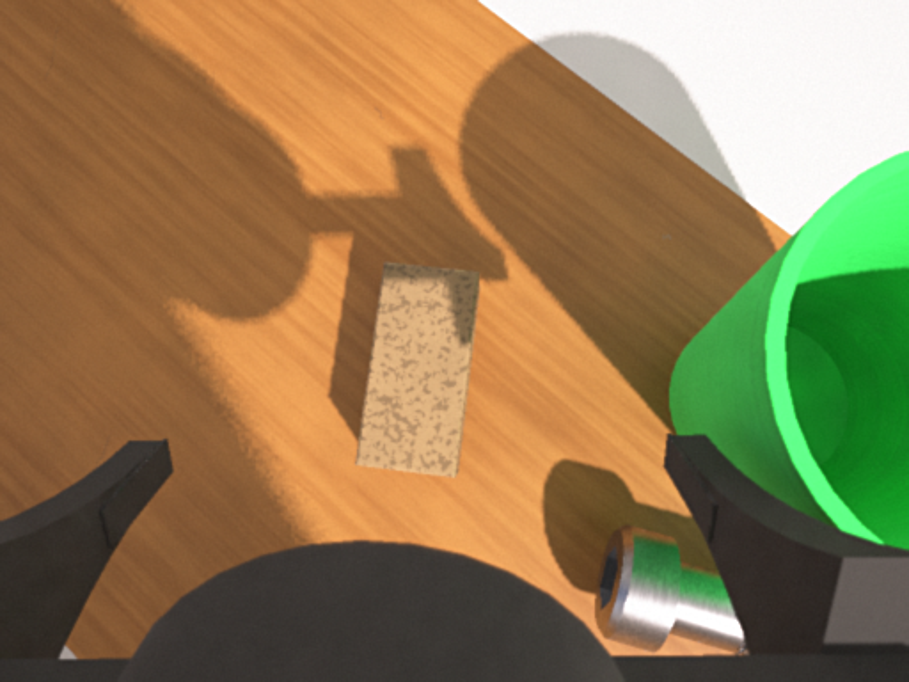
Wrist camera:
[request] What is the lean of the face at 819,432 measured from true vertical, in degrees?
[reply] 90°
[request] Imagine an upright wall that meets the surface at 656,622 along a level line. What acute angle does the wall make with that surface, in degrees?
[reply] 70°
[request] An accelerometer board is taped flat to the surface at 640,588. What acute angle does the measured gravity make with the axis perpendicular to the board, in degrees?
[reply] 8°
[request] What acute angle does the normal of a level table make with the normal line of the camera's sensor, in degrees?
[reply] 9°
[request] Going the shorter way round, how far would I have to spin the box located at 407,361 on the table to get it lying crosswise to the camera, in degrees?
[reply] 83°
